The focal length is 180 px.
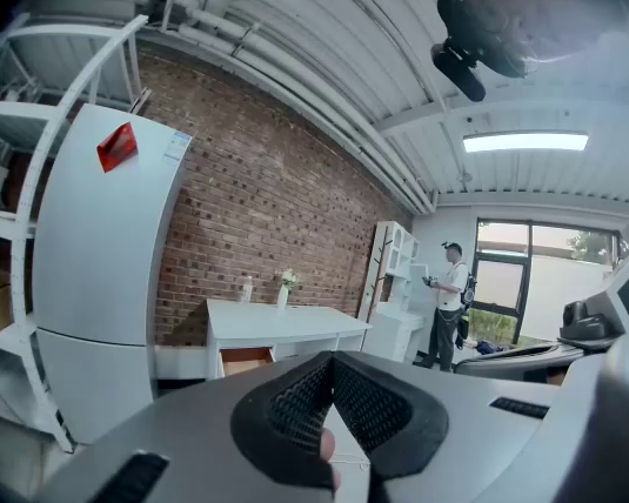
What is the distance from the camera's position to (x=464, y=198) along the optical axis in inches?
91.46

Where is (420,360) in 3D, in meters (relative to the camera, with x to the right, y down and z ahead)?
(1.618, 1.667, 2.160)

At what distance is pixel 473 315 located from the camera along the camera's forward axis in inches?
85.47

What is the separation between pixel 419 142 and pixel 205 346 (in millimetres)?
3050

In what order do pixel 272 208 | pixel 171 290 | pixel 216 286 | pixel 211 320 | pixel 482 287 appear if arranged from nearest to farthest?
pixel 211 320 → pixel 171 290 → pixel 216 286 → pixel 272 208 → pixel 482 287

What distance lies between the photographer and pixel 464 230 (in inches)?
92.83

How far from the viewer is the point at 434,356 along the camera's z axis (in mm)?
1871

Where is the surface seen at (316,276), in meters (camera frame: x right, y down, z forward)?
(0.022, 0.254, 1.763)

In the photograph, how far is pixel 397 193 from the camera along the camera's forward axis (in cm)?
253.1

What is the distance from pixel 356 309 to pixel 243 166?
2020mm

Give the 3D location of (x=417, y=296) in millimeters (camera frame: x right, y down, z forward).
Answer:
(1685, 725, 2553)

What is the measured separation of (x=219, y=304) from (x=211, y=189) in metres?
0.79

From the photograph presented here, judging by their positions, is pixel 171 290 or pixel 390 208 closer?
pixel 171 290

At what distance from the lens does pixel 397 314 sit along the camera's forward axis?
1.98 meters

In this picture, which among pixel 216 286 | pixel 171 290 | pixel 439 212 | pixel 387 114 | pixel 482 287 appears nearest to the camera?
pixel 171 290

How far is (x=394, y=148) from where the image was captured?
2019 mm

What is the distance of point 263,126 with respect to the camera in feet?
4.30

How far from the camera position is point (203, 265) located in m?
1.14

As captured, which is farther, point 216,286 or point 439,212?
point 439,212

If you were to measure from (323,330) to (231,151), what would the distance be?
1448mm

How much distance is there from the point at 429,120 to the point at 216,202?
1986 mm

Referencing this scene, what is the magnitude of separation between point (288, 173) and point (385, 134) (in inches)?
46.32

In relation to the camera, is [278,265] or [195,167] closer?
[195,167]
